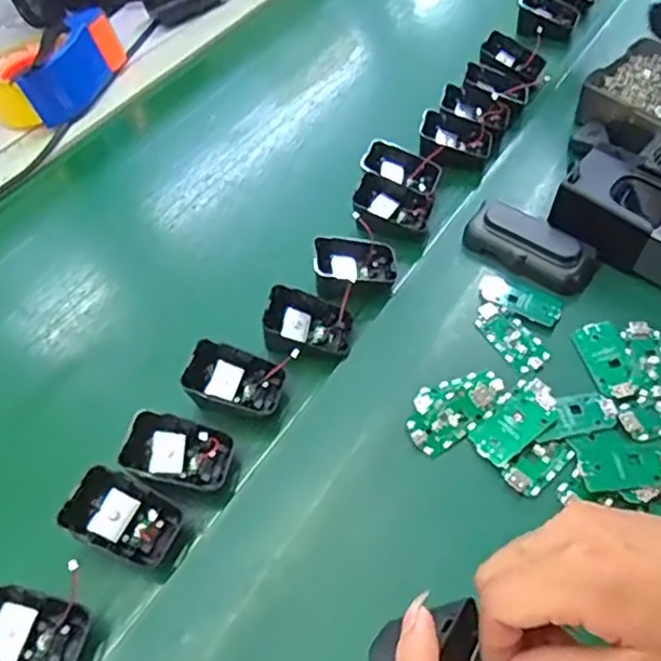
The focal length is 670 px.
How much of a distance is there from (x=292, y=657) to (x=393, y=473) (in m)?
0.123

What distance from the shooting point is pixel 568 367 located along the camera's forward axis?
0.487 metres

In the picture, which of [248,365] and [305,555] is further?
[248,365]

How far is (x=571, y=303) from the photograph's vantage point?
20.55 inches

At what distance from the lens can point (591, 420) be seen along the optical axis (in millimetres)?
458

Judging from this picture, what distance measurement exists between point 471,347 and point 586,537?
10.02 inches

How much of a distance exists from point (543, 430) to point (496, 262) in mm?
156

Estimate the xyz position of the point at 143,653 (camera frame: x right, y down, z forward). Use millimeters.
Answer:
(-106, 184, 398)

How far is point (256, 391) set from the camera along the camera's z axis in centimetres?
49.4

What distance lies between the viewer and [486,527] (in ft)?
1.385

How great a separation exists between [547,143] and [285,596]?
49.8 centimetres

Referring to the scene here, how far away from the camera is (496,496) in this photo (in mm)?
435

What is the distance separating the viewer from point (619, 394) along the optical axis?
469 millimetres

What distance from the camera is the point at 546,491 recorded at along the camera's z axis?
17.09 inches

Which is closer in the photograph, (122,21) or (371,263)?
(371,263)

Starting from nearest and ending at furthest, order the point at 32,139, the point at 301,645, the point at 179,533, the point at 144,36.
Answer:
1. the point at 301,645
2. the point at 179,533
3. the point at 32,139
4. the point at 144,36

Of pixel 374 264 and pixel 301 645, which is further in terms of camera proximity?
pixel 374 264

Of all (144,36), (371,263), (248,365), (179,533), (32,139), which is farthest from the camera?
(144,36)

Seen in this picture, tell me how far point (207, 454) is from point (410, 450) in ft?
0.455

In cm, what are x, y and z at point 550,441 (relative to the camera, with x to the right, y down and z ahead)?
(15.0, 7.6, 45.1)

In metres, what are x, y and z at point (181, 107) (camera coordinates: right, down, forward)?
(-0.201, -0.303, 0.909)

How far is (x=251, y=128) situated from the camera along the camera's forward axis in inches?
28.02

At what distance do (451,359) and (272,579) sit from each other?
20.0cm
